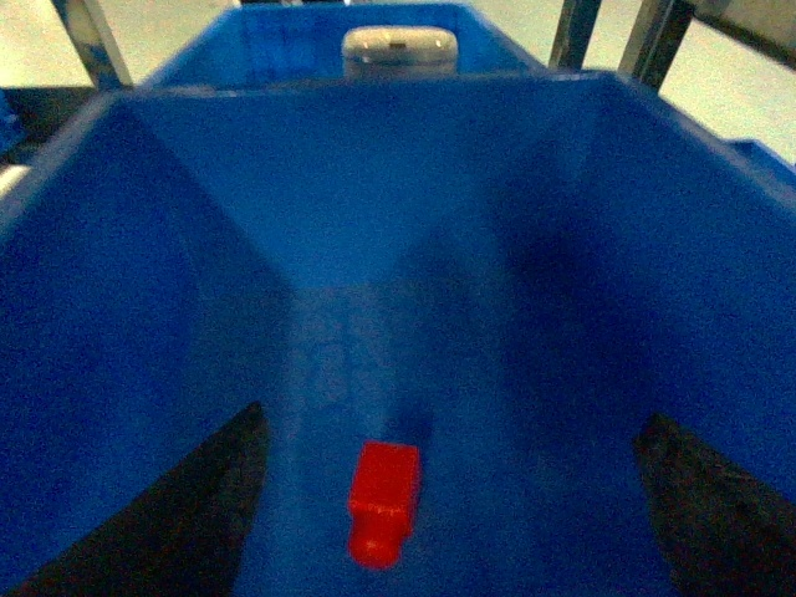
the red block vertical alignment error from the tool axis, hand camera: down by 5 in
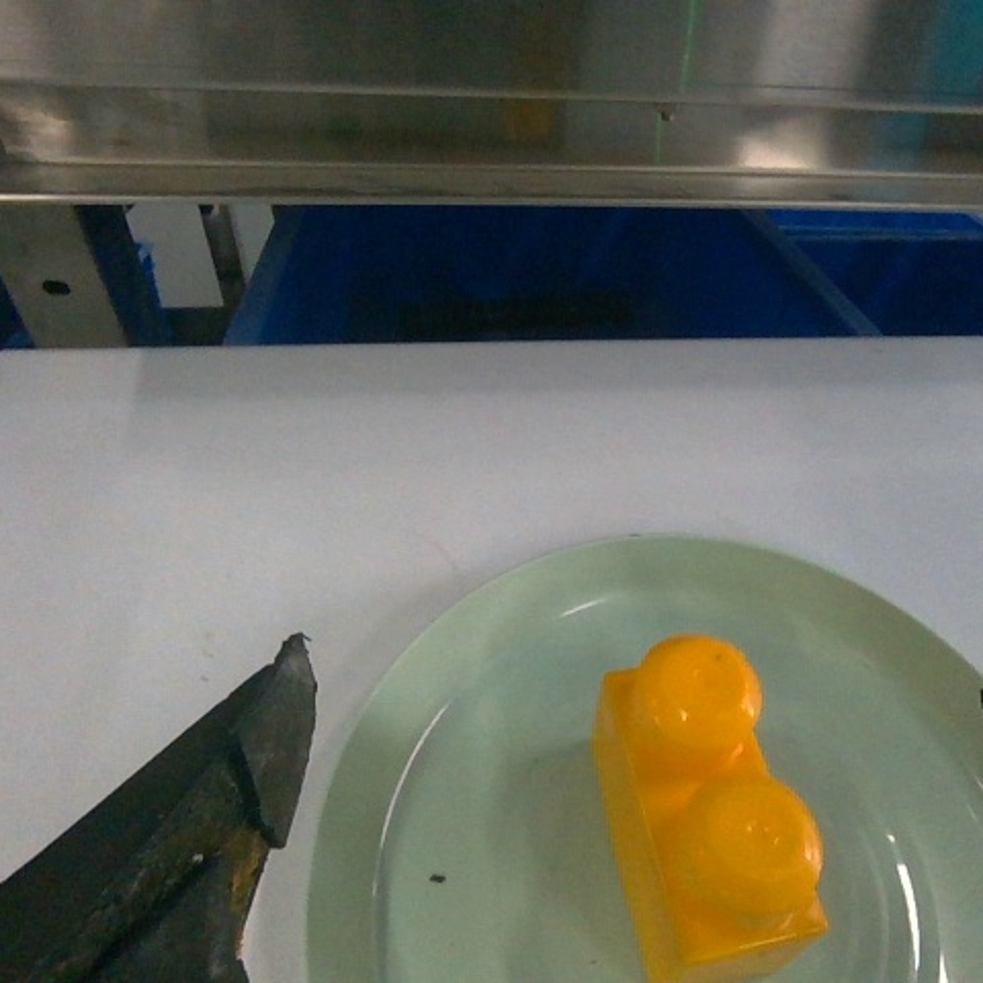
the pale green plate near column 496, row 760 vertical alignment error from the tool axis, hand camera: down by 4 in
